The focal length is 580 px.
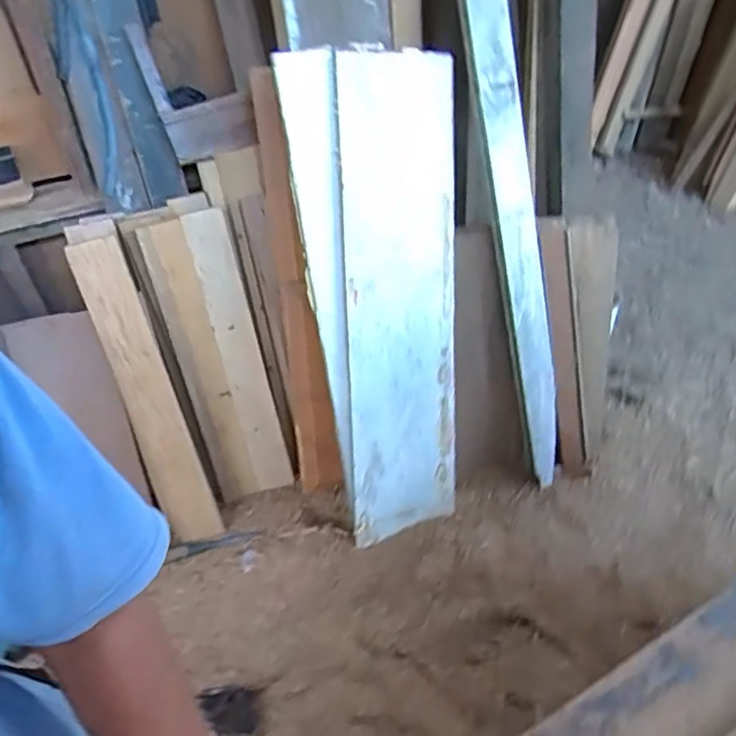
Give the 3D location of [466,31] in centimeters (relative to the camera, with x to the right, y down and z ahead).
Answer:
(20.3, -68.9, 119.2)

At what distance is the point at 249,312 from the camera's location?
1.508 metres

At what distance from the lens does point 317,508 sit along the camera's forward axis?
5.179ft

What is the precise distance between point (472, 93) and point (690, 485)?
120.0cm

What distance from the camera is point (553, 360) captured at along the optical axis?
1620 millimetres

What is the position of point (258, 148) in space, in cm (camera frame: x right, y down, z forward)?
(-25.5, -51.3, 135.9)

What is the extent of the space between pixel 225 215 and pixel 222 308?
22.3 cm

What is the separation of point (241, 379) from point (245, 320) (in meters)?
0.150

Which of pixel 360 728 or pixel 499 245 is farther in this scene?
pixel 499 245

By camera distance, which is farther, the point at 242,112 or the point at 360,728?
the point at 242,112

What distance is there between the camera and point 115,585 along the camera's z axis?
14.76 inches

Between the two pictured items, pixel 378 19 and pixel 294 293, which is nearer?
pixel 378 19

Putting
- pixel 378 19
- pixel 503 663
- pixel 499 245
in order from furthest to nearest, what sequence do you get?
pixel 499 245
pixel 503 663
pixel 378 19

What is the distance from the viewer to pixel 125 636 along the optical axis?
40.5cm

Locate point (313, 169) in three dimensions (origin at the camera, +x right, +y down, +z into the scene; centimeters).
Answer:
(-10.8, -39.5, 116.0)

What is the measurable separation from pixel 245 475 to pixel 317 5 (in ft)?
3.608

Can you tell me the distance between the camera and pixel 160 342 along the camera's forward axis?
4.607 feet

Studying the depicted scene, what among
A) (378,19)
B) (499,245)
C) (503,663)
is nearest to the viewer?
(378,19)

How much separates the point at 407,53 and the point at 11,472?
44.45 inches

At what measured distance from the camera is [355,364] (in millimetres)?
1349

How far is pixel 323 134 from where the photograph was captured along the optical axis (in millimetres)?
1148

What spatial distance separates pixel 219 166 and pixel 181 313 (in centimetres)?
36.1

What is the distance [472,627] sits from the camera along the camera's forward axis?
1377 millimetres
